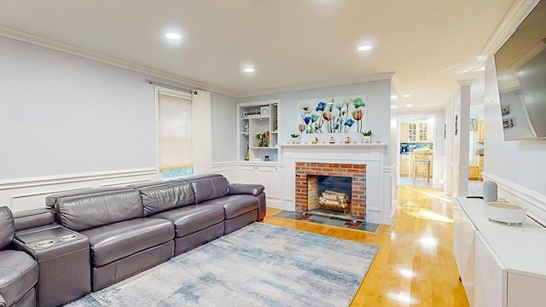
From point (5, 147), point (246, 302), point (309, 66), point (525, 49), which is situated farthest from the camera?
point (309, 66)

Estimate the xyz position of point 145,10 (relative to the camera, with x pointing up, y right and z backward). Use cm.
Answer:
(120, -107, -215)

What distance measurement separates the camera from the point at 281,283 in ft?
7.83

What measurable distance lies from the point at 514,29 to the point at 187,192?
13.1ft

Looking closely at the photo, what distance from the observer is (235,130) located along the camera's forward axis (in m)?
5.68

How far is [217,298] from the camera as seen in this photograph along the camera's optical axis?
2162 millimetres

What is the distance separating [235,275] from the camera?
8.27ft

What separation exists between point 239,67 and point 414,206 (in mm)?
4442

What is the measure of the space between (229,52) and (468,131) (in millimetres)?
4560

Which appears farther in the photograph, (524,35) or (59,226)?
(59,226)

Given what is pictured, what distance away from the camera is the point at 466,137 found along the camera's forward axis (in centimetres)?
475

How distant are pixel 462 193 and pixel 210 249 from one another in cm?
462

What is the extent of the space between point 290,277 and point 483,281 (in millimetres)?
1522

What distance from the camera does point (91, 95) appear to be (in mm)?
3225

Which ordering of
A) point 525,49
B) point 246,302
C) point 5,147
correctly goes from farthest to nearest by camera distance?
point 5,147 → point 246,302 → point 525,49

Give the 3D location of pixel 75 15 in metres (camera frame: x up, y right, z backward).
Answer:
(1.20, -1.73, -2.24)

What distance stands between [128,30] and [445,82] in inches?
192

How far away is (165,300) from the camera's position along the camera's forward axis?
212 cm

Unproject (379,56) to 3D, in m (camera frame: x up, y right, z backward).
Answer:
(1.23, 1.35, -3.26)

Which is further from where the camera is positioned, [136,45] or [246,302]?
[136,45]

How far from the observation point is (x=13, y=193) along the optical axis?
2.62 meters

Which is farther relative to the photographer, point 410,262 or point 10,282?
point 410,262

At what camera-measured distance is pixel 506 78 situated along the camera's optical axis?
6.48ft
